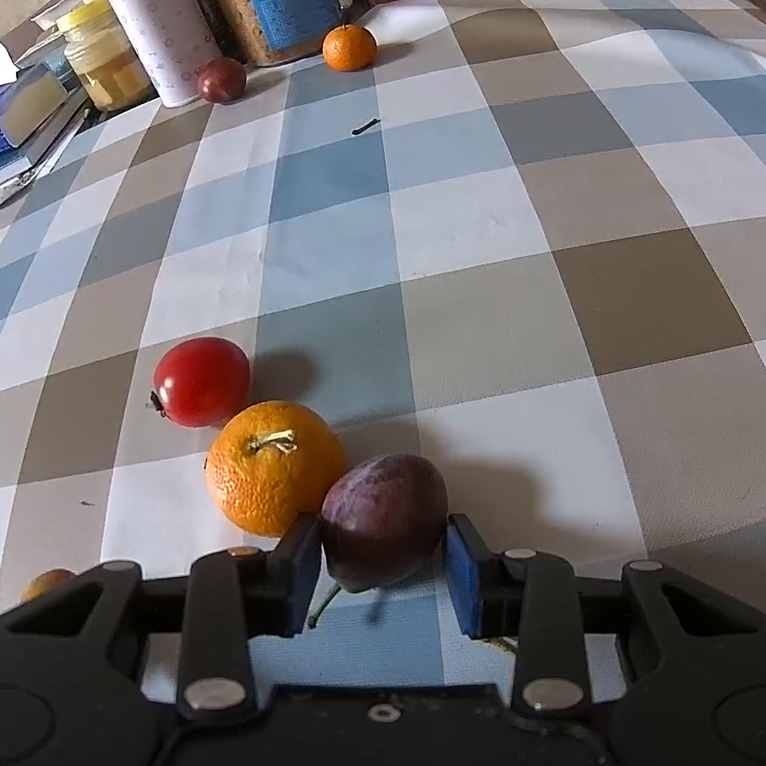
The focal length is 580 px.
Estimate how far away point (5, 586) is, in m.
0.198
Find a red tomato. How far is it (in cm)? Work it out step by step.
Position in the image: (203, 375)
Edge pixels: (200, 338), (200, 426)
Apparent size = 426 - 338 = 88 px
Physical size ≈ 3.2 cm
Depth = focal length * physical size / apparent size = 580 * 3.2 / 88 = 21.1 cm
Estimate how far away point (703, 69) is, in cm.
28.1
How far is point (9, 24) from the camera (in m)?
1.157
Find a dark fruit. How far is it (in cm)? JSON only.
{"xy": [220, 79], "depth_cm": 36.6}
